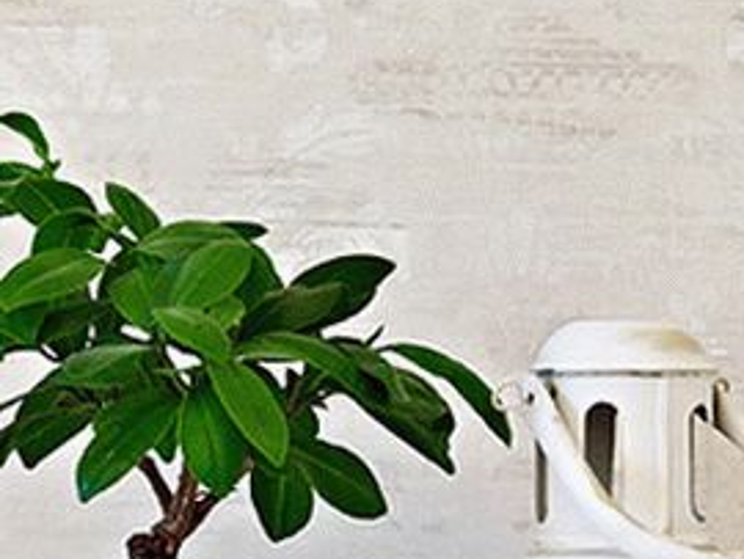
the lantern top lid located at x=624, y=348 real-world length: 6 centimeters
